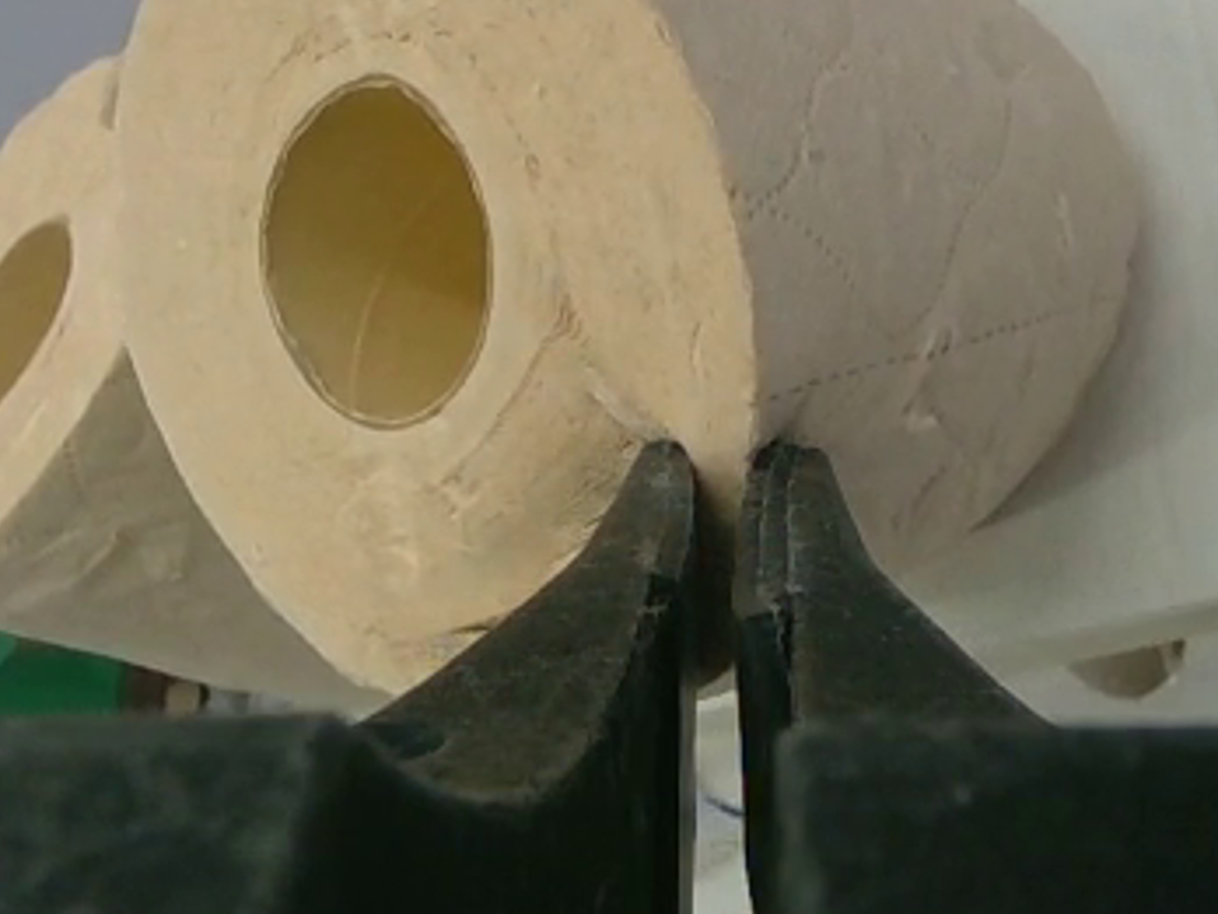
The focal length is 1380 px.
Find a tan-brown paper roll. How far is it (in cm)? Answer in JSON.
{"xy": [547, 152], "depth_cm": 13.8}
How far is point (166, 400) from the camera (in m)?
0.175
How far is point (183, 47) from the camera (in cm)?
16.4
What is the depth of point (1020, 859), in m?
0.033
